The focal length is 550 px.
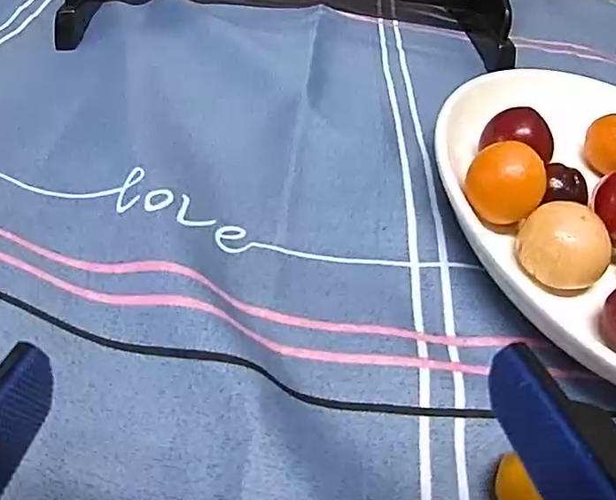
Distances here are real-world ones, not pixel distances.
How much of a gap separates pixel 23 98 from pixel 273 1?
0.232 meters

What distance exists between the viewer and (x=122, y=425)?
170mm

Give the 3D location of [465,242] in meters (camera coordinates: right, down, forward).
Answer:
(0.073, -0.003, 0.246)

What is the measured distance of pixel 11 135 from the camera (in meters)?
0.265

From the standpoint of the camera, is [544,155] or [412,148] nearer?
[544,155]

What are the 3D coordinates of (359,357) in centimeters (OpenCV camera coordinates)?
(2.0, 4.1, 20.3)

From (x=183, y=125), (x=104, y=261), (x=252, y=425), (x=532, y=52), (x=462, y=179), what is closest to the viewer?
(x=252, y=425)

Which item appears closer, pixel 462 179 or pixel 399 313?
pixel 399 313

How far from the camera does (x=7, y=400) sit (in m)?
0.087

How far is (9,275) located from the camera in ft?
0.656

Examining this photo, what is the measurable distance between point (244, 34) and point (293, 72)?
0.068 meters

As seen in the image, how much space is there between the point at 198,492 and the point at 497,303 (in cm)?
14.4

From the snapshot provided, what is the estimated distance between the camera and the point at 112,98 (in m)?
0.300

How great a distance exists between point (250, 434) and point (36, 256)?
0.118m

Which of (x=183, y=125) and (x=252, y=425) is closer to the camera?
(x=252, y=425)

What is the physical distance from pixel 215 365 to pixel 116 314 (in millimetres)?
46

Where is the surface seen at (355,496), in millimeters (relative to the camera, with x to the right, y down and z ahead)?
(17, 81, 165)

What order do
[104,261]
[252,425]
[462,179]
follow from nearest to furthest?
[252,425] < [104,261] < [462,179]

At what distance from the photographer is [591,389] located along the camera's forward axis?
7.92 inches

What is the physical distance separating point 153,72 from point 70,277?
0.172 metres

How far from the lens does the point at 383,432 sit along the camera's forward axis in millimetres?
185

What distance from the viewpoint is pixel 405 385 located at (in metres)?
0.197

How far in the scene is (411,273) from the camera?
23.6 cm
